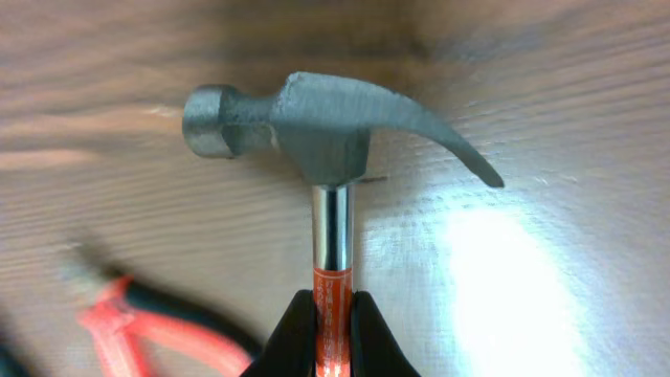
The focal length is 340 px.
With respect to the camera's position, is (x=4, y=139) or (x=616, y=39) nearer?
(x=616, y=39)

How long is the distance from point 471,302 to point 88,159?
0.170 meters

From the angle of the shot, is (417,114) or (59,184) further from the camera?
(59,184)

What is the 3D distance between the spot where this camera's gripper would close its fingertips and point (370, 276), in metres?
0.048

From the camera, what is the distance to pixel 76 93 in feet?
0.433

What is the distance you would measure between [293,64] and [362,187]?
5.0 cm

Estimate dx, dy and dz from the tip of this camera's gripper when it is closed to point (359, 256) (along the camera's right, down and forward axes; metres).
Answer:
(0.010, -0.007, 0.043)

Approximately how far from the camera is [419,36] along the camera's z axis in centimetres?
10.6

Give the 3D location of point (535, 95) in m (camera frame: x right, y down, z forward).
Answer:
(0.063, -0.030, 0.107)

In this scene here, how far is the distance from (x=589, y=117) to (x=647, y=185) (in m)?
0.032

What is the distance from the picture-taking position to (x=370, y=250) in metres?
0.137

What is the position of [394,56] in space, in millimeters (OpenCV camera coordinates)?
(18, -43, 109)

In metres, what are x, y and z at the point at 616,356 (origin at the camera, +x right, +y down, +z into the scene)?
(0.113, 0.068, 0.136)

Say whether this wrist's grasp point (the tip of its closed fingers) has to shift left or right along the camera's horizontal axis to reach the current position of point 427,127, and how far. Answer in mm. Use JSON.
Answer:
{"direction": "right", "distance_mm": 32}

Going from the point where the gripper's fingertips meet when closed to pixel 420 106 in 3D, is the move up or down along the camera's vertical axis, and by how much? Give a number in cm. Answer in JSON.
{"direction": "up", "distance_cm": 6.1}

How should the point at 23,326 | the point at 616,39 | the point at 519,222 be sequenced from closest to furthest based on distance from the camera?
1. the point at 616,39
2. the point at 519,222
3. the point at 23,326

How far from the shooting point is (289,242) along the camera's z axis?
5.57 inches

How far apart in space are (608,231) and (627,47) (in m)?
0.061

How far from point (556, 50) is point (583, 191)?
4.8 centimetres

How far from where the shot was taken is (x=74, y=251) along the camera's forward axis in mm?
163

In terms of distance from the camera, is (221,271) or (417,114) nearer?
(417,114)

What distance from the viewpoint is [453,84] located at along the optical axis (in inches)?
4.31

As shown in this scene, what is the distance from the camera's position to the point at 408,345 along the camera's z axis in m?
0.151

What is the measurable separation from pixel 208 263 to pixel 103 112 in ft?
0.246

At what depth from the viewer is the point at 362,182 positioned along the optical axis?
0.127 metres

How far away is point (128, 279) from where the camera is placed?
0.163 metres

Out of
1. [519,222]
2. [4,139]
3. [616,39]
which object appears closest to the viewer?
[616,39]
